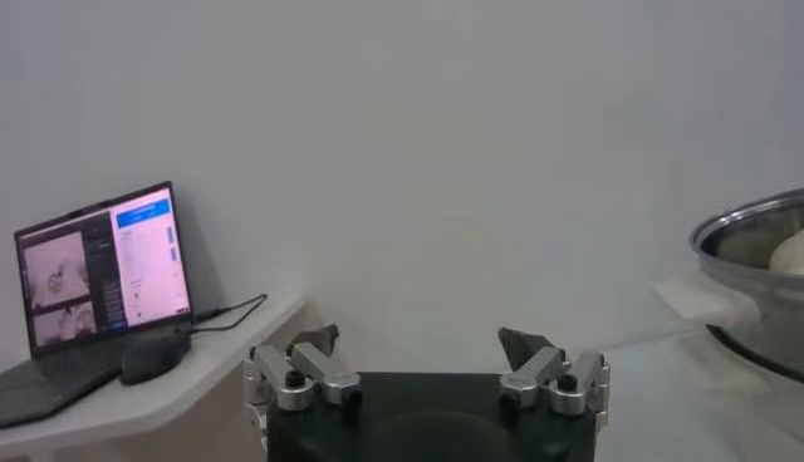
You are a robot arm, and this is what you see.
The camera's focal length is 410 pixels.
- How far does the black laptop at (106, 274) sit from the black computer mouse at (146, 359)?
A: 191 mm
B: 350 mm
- B
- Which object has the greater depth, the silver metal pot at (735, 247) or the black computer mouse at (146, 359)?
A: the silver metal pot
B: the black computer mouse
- B
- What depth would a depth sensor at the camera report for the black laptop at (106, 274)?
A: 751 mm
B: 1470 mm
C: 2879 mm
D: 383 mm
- A
